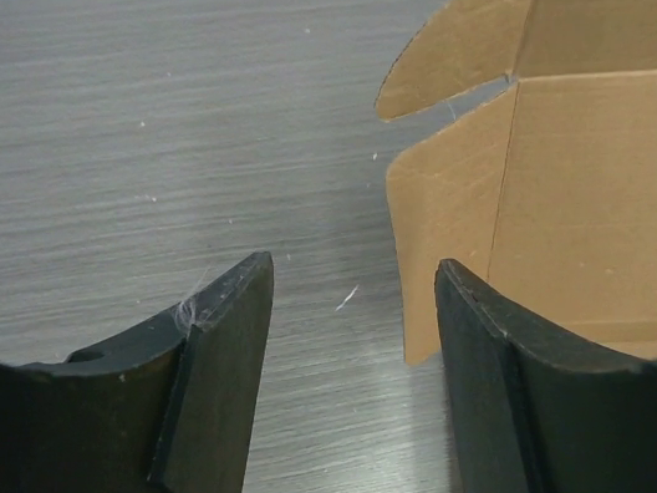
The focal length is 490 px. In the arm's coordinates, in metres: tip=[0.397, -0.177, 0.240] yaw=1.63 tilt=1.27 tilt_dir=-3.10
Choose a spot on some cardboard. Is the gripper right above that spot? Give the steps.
Cardboard: pixel (592, 189)
Going straight down, the gripper lands at: (335, 345)
Error right in the image ~ 0.121 m
Error up in the image ~ 0.056 m
Image right, in the arm's axes = (cos(yaw), sin(yaw)) = (cos(1.63), sin(1.63)) = (-0.059, 0.998)
Image up, in the arm's axes = (-sin(yaw), cos(yaw)) = (-0.998, -0.059)
Move = error right * image right + error up * image up = 0.121 * (-0.059, 0.998) + 0.056 * (-0.998, -0.059) = (-0.063, 0.117) m
New position = tip + move = (0.397, -0.177) + (-0.063, 0.117) = (0.334, -0.060) m
Distance to move = sqrt((-0.063)**2 + 0.117**2) = 0.133 m
Lined up (within 0.02 m)? 0.133 >= 0.02, so no
